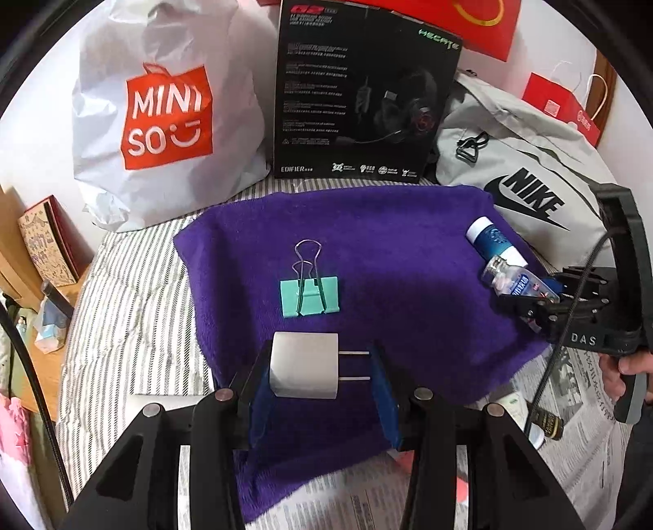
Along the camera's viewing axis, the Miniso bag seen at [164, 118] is 0.132 meters out.
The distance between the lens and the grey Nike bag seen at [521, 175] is 0.231 meters.
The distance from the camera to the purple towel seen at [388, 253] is 0.226 meters.
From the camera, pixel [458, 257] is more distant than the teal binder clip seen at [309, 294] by 0.060 meters.
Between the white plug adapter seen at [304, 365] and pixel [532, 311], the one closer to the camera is the white plug adapter seen at [304, 365].
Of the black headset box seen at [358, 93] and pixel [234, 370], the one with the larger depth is the black headset box seen at [358, 93].
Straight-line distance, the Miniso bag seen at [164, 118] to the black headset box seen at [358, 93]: 0.197 meters.
